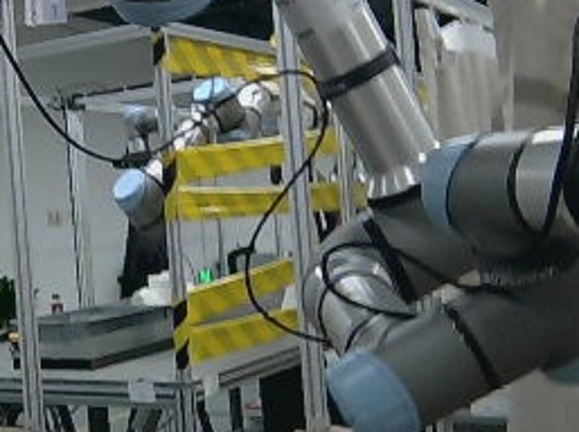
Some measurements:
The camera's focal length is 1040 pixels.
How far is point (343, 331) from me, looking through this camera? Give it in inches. Maybe 38.3 in.
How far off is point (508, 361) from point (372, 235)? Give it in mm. Looks like 258 mm.
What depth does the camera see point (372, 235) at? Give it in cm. Point (372, 235) sits about 108.5 cm away.
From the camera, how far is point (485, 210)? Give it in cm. Approximately 83.8 cm.
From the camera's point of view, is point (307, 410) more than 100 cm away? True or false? true
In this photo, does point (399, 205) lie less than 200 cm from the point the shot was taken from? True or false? true
